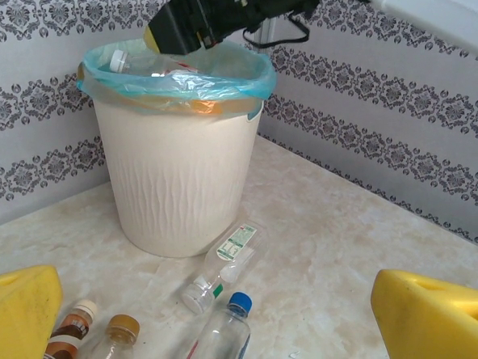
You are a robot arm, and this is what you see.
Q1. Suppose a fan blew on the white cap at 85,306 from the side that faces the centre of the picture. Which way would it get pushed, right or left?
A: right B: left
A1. B: left

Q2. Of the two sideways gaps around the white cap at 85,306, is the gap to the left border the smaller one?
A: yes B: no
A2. A: yes

